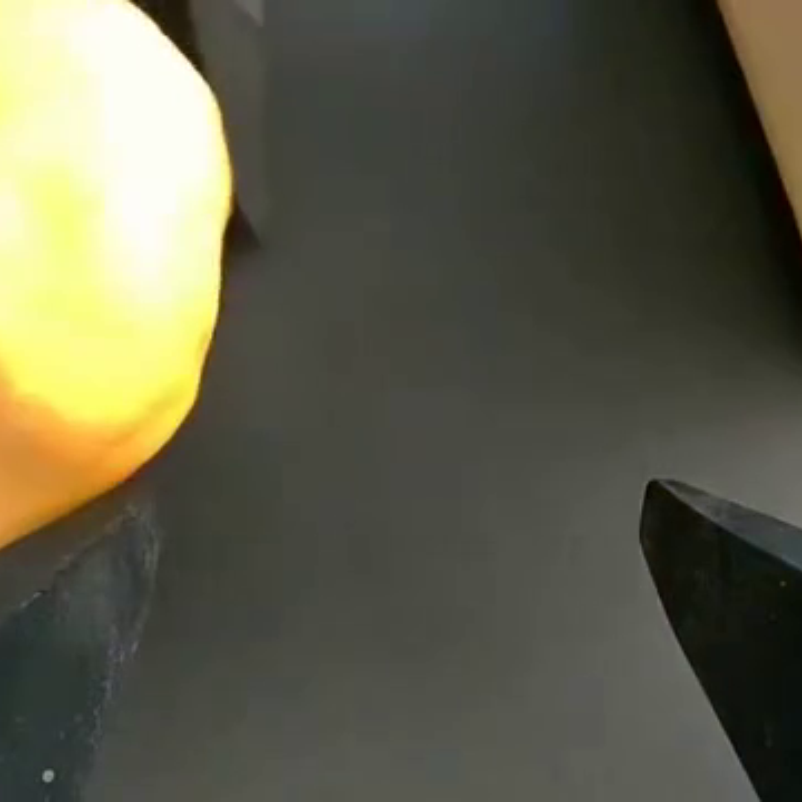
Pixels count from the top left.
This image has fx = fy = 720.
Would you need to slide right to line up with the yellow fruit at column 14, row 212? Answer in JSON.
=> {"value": false}
